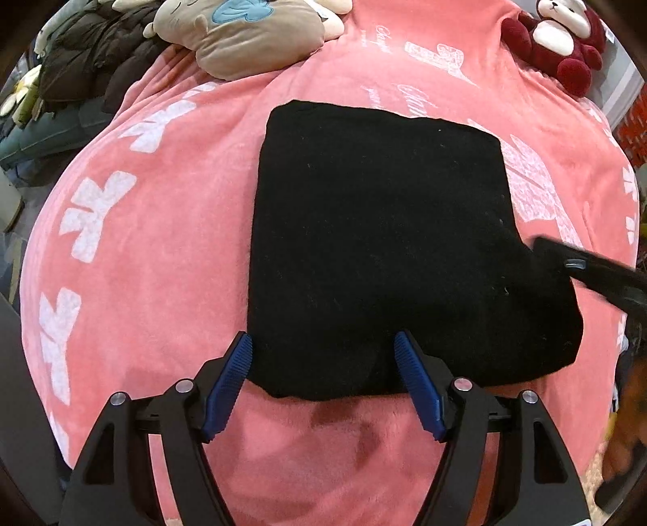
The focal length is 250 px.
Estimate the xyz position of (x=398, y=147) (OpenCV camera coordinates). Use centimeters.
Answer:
(5.6, -9.6, 17.2)

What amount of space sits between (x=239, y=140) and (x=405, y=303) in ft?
0.788

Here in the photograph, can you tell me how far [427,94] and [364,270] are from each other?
0.349 meters

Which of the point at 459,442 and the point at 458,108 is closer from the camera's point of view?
the point at 459,442

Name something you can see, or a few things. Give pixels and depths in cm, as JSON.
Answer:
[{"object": "pink blanket", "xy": [161, 251], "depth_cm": 17.6}, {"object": "black garment", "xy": [375, 242], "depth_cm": 13.7}]

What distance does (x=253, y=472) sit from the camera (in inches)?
4.39

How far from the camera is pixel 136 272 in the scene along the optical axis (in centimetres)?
16.6

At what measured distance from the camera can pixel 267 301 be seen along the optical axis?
0.133m

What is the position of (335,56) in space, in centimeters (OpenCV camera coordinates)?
(2.1, -43.7, 36.8)

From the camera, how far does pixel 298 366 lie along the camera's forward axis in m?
0.120

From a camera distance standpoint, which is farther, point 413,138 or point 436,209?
point 413,138

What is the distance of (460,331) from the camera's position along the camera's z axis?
0.122m

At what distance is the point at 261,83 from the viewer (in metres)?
0.323

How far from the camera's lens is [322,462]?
11.7 centimetres

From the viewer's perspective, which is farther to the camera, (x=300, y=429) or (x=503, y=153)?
(x=503, y=153)

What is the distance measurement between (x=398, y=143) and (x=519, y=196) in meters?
0.173

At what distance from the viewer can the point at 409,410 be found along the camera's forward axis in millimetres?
133

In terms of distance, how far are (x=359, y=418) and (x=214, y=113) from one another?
0.377 m
